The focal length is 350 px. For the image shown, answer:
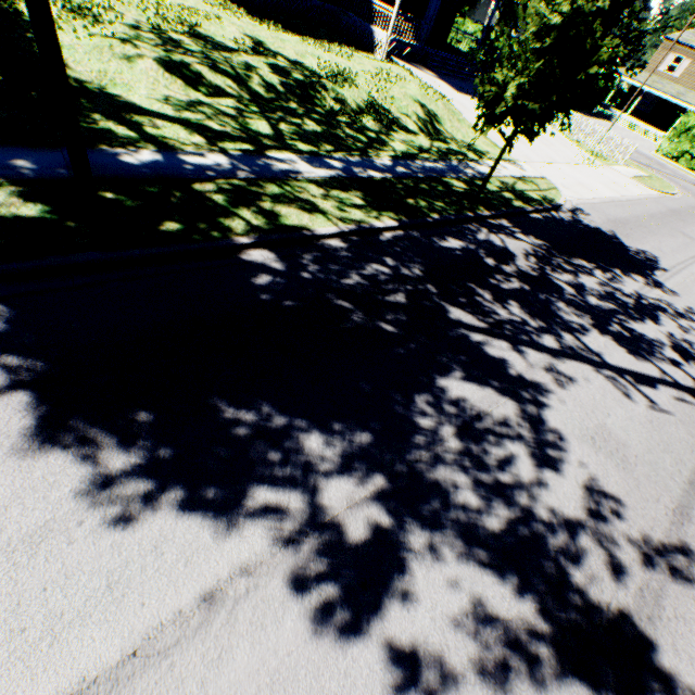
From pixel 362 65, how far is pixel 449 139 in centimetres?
526

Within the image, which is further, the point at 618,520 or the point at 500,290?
the point at 500,290

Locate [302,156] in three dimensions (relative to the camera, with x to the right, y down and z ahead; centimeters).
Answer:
(-115, -487, 888)

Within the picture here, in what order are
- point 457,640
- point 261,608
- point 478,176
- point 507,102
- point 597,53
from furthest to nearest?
point 478,176, point 507,102, point 597,53, point 457,640, point 261,608

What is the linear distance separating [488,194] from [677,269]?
7183mm

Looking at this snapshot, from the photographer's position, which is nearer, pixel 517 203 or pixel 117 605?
pixel 117 605

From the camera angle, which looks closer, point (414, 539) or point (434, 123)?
point (414, 539)

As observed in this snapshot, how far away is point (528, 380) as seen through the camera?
5.80 m

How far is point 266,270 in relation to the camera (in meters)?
5.74

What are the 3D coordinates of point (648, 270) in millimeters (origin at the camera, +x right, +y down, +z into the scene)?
(9566, -2430, 11031)

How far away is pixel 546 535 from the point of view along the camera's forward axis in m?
4.04

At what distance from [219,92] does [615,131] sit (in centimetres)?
4306

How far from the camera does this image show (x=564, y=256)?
9805 mm

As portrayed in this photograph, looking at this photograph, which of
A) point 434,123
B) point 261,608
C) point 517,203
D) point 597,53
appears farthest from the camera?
point 434,123

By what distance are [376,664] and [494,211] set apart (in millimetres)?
10782

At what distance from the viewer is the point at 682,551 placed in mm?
4445

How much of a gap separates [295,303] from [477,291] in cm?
396

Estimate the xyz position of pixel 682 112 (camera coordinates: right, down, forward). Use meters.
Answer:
(37.48, -26.30, 38.88)

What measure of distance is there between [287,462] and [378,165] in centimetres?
915

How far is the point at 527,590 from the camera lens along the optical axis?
3.58 meters

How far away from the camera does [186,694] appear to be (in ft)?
8.05

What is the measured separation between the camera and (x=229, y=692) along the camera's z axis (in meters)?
2.52

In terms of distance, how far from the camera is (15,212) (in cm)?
484
